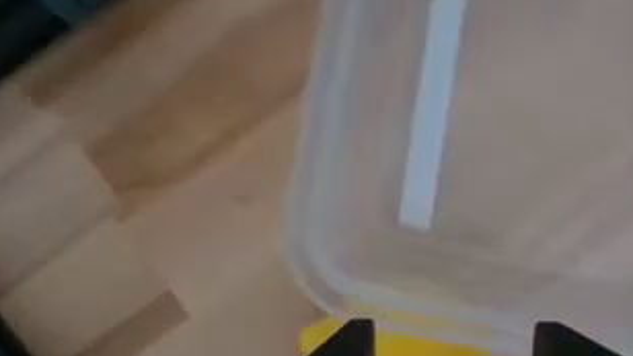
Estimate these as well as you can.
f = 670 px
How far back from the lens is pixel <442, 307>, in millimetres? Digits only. 242
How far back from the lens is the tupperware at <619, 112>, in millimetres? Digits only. 242
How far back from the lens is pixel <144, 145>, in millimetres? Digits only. 253
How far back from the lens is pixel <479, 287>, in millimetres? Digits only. 242
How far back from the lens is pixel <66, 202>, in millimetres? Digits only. 254
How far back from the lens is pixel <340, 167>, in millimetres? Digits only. 247
